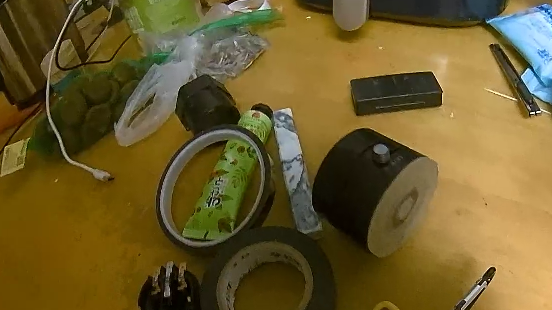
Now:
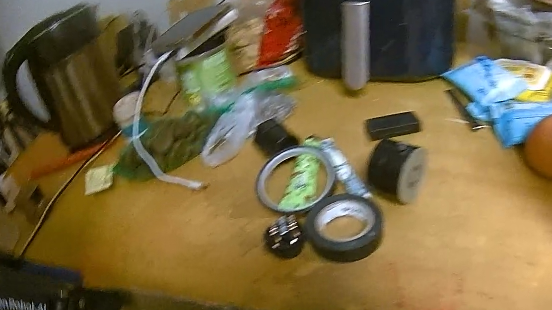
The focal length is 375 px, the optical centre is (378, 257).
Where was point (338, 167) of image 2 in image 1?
[286, 164]
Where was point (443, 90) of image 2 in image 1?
[487, 43]
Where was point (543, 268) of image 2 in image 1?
out of view
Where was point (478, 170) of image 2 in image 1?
[526, 194]
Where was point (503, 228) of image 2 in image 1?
out of view
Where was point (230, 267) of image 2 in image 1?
out of view
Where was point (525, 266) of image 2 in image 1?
out of view
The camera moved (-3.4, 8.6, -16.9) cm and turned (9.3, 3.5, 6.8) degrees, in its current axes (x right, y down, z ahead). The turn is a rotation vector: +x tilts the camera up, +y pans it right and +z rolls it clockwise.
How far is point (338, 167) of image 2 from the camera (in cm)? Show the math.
Same point in image 1: (286, 164)
Lens distortion: small
Corrected for the turn = (286, 164) rotated by (-9.3, -3.5, -6.8) degrees = (257, 238)
Parallax in x = 257 - 338 = -81 px
Pixels from centre = 257 - 378 = -121 px
Depth = (focal length × move right - pixels from centre × move ahead) / parallax = (375 × (-3.4) - (-121) × (-16.9)) / (-81) = (-1275 - 2044.9) / (-81) = -3319.9 / (-81) = 41.0 cm
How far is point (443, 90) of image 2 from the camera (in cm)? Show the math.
Same point in image 1: (487, 43)
Lens distortion: too large to triangulate
Depth ≈ 53.9 cm
